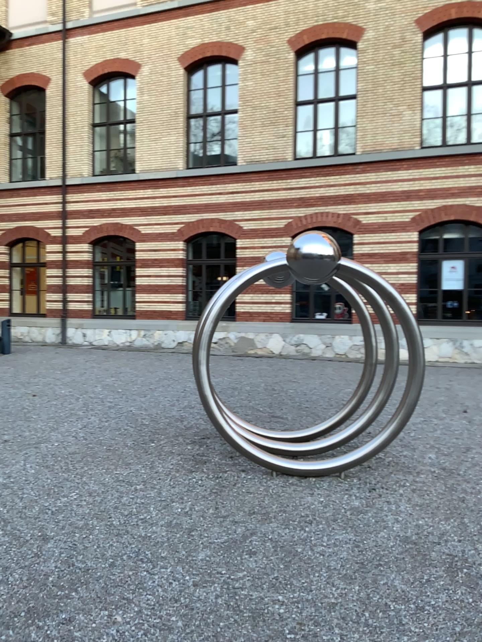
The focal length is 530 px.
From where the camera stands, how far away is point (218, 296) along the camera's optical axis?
4859 millimetres

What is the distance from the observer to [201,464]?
4.93m

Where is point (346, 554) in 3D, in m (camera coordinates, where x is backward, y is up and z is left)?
(-3.28, -1.49, -0.66)

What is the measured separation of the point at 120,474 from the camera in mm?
4609

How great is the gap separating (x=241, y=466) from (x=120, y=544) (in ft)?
5.64

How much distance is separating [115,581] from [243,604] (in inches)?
28.7

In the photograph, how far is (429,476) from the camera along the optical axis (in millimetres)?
4609

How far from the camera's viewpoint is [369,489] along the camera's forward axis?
4.36m

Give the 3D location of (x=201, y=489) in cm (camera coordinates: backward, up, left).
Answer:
(-432, -143, 32)

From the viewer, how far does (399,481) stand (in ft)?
14.8

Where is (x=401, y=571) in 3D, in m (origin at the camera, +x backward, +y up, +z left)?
(-3.08, -1.50, -0.94)

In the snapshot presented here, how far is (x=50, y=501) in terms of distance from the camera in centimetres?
401

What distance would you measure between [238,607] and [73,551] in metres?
1.15

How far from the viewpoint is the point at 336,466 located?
479cm

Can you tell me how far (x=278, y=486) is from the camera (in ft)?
14.5
